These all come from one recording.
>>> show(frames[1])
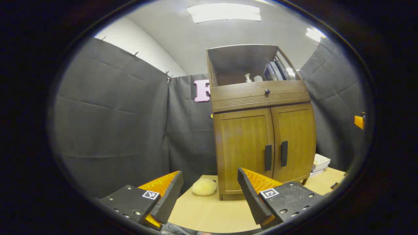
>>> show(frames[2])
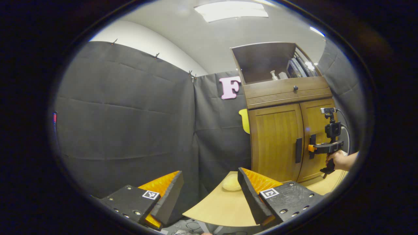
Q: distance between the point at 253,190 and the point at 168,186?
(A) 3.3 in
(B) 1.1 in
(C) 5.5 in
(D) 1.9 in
A

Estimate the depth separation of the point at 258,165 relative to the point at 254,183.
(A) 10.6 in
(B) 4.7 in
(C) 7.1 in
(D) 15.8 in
A

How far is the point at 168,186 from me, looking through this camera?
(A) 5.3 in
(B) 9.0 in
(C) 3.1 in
C

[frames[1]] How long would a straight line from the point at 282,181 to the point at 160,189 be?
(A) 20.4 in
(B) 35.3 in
A

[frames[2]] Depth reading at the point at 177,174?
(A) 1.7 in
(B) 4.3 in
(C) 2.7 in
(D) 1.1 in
B

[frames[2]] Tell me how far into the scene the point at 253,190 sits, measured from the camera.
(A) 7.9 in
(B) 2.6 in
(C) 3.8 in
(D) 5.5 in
B

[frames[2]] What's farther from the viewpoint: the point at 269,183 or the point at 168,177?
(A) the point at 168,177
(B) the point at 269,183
A

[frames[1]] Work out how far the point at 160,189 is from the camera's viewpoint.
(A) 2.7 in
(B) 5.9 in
A

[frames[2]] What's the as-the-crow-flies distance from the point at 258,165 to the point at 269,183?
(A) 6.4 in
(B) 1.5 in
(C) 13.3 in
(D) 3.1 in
C

